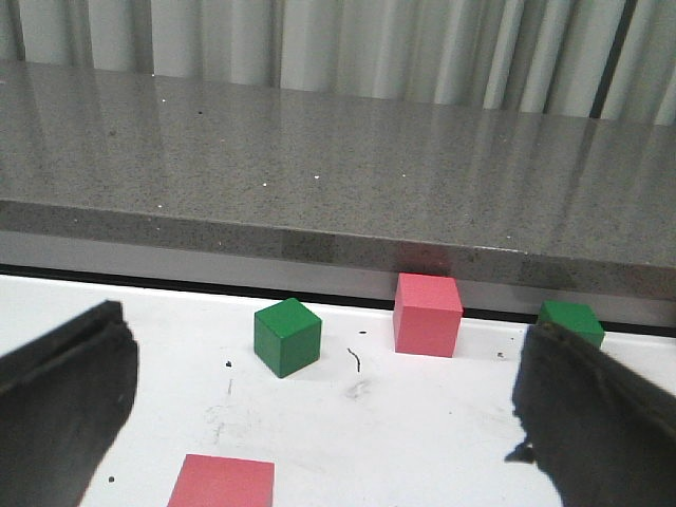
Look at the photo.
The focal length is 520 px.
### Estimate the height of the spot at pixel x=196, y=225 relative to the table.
8.5 centimetres

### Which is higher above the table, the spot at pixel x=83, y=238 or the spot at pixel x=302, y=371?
the spot at pixel x=83, y=238

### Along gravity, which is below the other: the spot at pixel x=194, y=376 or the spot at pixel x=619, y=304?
the spot at pixel x=194, y=376

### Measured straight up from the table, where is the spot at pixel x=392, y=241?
9.0 centimetres

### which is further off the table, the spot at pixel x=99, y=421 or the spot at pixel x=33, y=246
the spot at pixel x=99, y=421

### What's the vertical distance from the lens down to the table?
35.7 centimetres

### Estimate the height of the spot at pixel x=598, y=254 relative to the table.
9.3 centimetres

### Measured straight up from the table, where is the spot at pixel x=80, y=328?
30.5 centimetres

